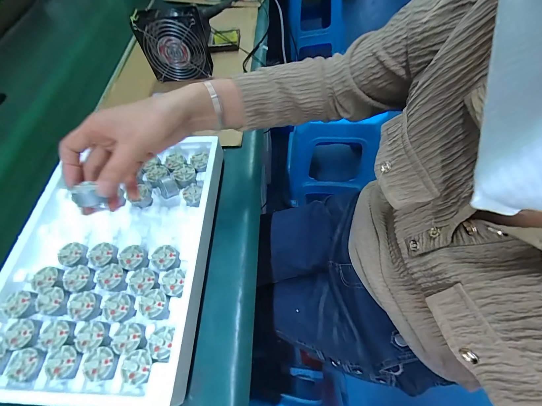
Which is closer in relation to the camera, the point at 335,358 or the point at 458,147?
the point at 458,147

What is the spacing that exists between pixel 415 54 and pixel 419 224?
0.165 m

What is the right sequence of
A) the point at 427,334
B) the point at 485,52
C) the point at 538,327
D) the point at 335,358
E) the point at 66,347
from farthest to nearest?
the point at 335,358, the point at 427,334, the point at 66,347, the point at 485,52, the point at 538,327

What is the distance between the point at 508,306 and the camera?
0.567ft

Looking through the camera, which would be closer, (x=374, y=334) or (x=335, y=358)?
(x=374, y=334)

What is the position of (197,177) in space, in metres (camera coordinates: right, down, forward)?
(-0.113, -0.039, 0.387)

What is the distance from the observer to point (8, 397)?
24.9 cm

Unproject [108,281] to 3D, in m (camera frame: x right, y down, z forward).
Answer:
(-0.197, 0.096, 0.305)

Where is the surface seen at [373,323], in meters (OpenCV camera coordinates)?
(0.151, 0.177, 0.369)

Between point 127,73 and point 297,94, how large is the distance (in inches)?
22.81

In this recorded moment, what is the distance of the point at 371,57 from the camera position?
282 mm

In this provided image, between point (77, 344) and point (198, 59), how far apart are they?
0.533 metres

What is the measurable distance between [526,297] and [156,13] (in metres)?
0.608

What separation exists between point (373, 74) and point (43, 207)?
1.501 ft

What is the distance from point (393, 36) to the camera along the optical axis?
0.259m

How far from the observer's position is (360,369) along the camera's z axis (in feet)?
1.371

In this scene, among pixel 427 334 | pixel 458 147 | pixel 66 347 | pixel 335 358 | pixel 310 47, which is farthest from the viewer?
pixel 310 47

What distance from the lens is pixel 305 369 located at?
0.756 m

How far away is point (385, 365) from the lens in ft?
1.146

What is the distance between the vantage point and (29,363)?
0.882 feet

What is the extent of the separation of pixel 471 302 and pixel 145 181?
415mm

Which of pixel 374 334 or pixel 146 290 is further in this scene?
pixel 374 334

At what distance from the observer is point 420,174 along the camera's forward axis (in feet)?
0.807
